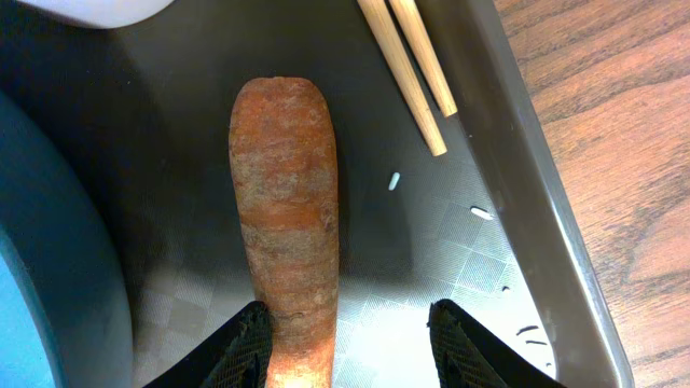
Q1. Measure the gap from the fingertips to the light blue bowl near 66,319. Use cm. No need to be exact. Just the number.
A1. 6

